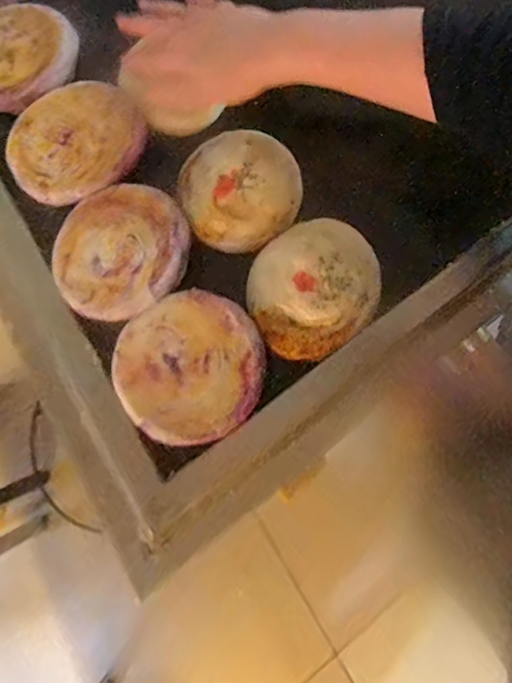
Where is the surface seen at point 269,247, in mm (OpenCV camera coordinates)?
(13, -84, 408)

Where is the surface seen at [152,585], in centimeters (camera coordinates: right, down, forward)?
(-6.1, 14.1, 43.4)

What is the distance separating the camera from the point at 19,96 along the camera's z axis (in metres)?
0.428

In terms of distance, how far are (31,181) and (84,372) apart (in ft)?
0.513

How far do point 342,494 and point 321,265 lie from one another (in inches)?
46.79

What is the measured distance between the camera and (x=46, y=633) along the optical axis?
1487 mm

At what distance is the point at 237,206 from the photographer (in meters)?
0.400

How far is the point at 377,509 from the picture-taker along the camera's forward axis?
1.517 m

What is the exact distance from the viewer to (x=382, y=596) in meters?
1.455

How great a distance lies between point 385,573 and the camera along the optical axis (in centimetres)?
147.9

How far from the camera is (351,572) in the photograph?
4.758 feet

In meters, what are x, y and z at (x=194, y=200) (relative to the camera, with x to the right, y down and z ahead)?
(-0.047, -0.121, 0.409)

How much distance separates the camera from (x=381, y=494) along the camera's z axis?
153.1 cm

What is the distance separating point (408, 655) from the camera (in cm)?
142.3

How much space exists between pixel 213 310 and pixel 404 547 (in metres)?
1.283

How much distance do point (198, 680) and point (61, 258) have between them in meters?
1.230
